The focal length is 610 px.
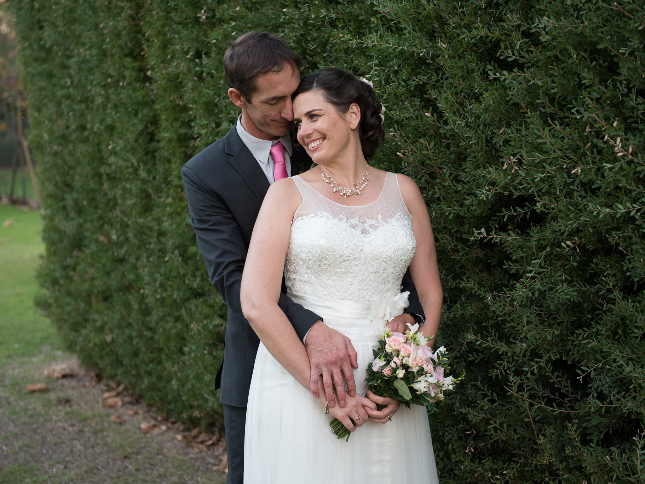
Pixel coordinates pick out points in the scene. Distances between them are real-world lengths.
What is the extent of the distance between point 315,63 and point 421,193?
108 centimetres

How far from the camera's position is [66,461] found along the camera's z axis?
4.82 metres

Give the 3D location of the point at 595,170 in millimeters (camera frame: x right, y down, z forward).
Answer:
(926, -243, 2049)

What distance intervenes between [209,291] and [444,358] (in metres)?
2.65

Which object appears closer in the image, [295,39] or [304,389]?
[304,389]

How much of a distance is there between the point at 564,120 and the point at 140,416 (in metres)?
4.87

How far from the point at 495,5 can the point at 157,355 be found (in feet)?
14.1

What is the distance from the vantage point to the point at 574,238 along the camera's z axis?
210 cm

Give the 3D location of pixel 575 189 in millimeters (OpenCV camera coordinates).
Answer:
(852, -176, 2040)

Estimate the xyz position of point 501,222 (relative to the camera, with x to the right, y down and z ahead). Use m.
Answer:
(0.76, -0.08, 2.58)

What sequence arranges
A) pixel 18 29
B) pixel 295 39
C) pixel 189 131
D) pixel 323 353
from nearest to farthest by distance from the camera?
pixel 323 353, pixel 295 39, pixel 189 131, pixel 18 29

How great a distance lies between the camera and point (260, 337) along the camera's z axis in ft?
7.46

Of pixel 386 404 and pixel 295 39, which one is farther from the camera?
pixel 295 39

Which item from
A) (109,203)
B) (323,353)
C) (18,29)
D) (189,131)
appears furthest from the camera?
(18,29)

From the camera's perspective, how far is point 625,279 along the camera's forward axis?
2143mm

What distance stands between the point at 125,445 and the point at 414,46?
4.13m

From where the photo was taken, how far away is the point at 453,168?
257 cm

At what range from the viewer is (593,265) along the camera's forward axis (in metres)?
2.12

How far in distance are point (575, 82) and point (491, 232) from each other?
2.38ft

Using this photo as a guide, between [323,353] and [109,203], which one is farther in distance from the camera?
[109,203]

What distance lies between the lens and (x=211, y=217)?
8.73 ft

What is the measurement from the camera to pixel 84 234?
6468 mm

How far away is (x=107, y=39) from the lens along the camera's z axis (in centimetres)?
538
